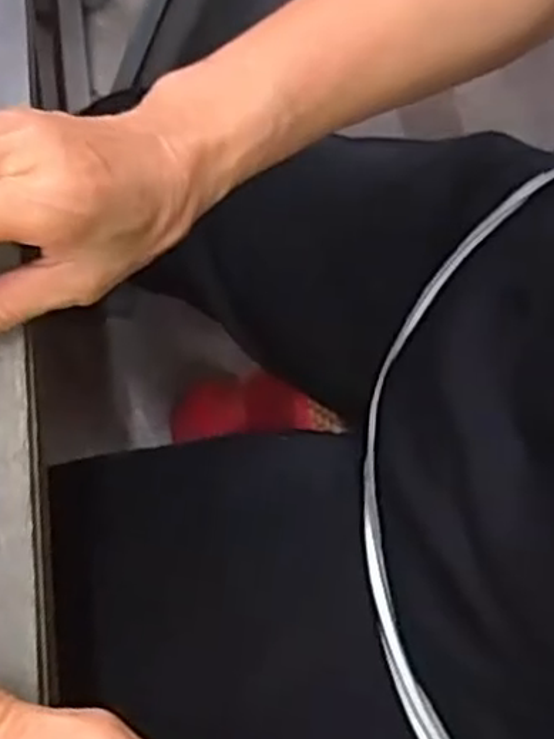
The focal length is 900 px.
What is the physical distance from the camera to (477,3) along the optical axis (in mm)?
354

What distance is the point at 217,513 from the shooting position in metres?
0.521

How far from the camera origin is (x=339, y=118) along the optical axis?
36.3 centimetres

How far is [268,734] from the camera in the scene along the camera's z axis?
0.475m

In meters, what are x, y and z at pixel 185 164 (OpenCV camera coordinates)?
(-0.034, -0.075, 0.323)

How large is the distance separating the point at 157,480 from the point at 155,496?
0.017 meters

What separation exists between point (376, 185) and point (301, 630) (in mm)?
275

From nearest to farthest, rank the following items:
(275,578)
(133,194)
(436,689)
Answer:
1. (133,194)
2. (436,689)
3. (275,578)

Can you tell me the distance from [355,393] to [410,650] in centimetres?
17.9

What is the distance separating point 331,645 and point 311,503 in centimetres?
7.7

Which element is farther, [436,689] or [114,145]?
[436,689]

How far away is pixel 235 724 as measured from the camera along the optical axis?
47.4 centimetres

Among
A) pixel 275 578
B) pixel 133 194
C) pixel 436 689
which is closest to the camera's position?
pixel 133 194

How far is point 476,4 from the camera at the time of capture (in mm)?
355

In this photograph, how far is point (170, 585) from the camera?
48.9 centimetres

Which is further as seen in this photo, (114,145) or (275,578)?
(275,578)

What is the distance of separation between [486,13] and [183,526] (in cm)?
30.4

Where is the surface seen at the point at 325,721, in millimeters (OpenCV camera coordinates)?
(19, 167, 475)

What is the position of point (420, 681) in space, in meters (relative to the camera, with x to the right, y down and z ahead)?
(0.062, 0.142, 0.461)

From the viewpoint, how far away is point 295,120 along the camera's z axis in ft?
1.150

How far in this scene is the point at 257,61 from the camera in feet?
1.145

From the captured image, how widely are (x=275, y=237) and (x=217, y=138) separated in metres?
0.274

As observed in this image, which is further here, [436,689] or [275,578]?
[275,578]
